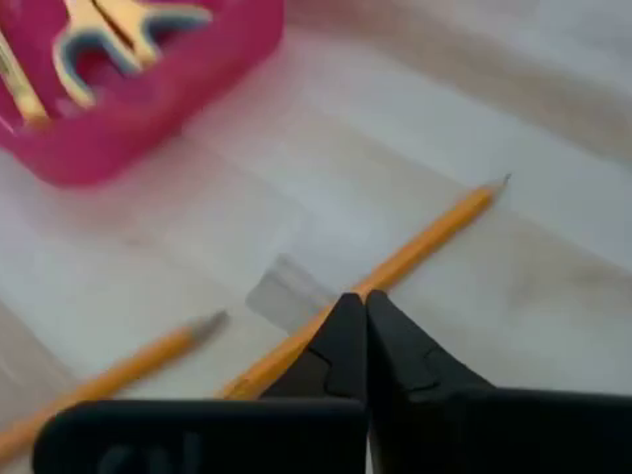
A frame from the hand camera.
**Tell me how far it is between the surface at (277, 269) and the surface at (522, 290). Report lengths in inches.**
It's about 3.7 in.

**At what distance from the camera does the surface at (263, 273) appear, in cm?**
Roughly 17.2 cm from the viewpoint.

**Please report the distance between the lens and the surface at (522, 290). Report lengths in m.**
The surface at (522, 290) sits about 0.164 m away.

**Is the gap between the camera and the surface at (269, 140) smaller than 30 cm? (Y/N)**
Y

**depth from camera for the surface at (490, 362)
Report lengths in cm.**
15.3 cm from the camera.

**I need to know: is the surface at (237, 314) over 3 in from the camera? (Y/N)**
Y

